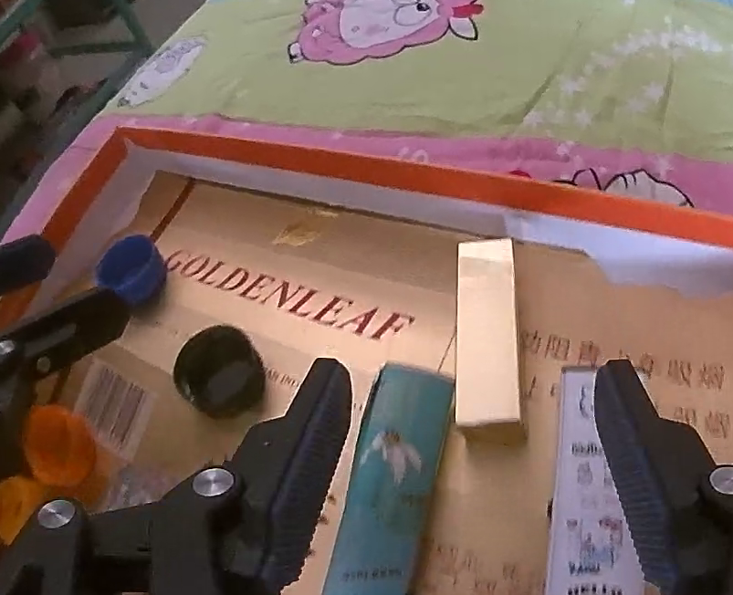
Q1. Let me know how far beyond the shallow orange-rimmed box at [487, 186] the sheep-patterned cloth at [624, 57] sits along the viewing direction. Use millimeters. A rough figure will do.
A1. 51 millimetres

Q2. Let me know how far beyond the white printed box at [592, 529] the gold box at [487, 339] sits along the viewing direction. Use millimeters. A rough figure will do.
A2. 31 millimetres

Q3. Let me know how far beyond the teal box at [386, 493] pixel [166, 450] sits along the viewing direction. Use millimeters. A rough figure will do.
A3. 40 millimetres

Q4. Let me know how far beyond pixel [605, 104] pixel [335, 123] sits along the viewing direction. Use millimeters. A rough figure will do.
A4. 44 millimetres

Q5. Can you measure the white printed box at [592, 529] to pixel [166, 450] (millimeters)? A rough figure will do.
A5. 139 millimetres

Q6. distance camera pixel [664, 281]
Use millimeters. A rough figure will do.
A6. 160 millimetres

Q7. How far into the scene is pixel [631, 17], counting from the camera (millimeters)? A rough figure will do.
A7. 235 millimetres

